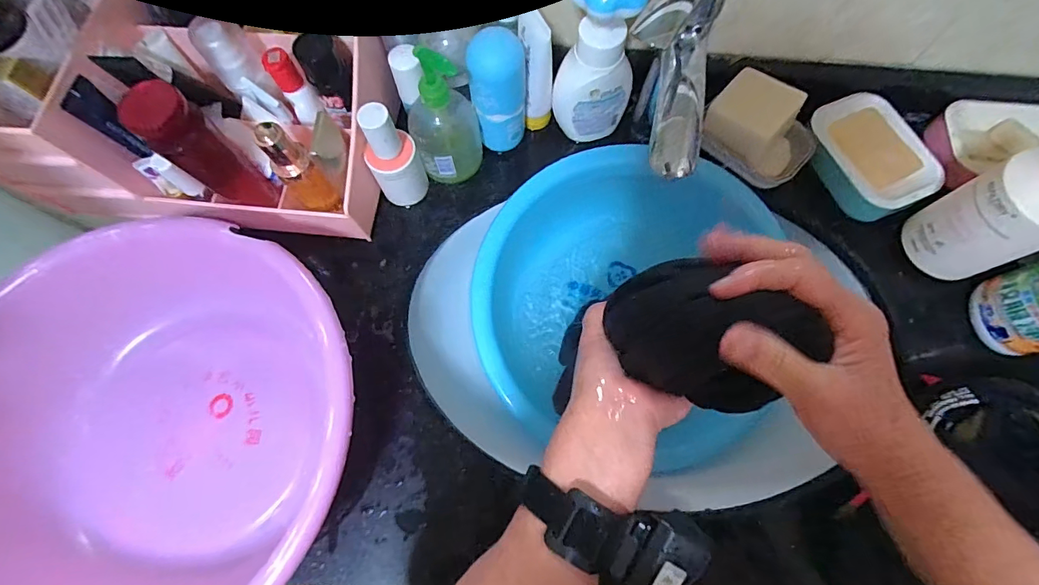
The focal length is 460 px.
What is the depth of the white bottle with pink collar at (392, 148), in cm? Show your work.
Endpoints: (365, 103), (415, 204)
Physical size ≈ 11.2 cm
Apparent size = √((415 − 365)² + (204 − 103)²) = 113 px
Depth = focal length × physical size / apparent size = 460 × 11.2 / 113 = 45.6 cm
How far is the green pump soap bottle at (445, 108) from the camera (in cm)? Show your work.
Endpoints: (414, 47), (470, 178)
Physical size ≈ 14.2 cm
Apparent size = √((470 − 414)² + (178 − 47)²) = 142 px
Depth = focal length × physical size / apparent size = 460 × 14.2 / 142 = 46.0 cm
